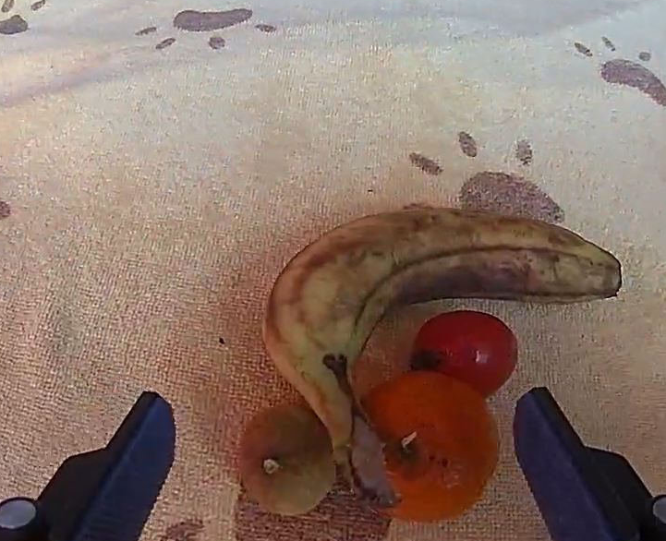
Measured from the camera, the surface at (369, 104) is 24cm away.
Measured from the camera, the farther of the surface at (615, 510) and the surface at (240, 395) is the surface at (240, 395).
A string stretched from the surface at (615, 510) to the surface at (369, 104) would measure 20cm.
The surface at (260, 130) is at a depth of 23cm.
From the camera's viewpoint, the farther of the surface at (147, 342) and the surface at (408, 69) is the surface at (408, 69).
From the surface at (260, 130) to the surface at (147, 342) it is 10cm.
In camera coordinates, the surface at (211, 336) has a depth of 17cm.
